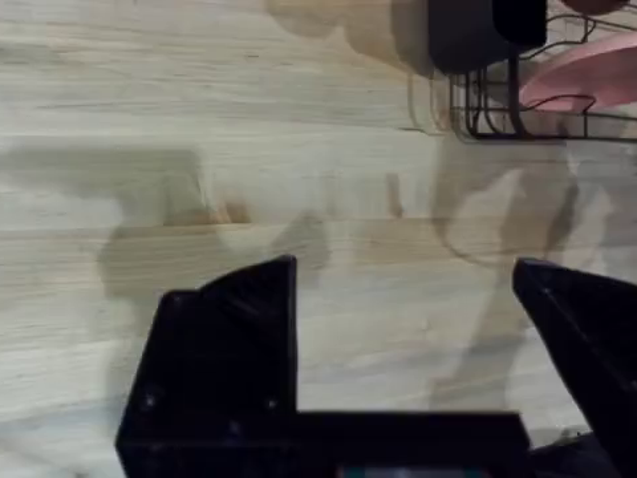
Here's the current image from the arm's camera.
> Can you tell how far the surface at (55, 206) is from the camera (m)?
approximately 0.362 meters
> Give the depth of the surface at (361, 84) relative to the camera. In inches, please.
approximately 18.8 inches
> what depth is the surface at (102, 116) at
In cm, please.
approximately 37.5 centimeters
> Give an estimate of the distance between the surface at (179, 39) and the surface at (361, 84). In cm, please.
approximately 17.6 centimeters
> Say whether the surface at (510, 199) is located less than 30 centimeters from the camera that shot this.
no
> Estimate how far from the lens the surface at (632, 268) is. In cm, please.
approximately 66.9 centimeters
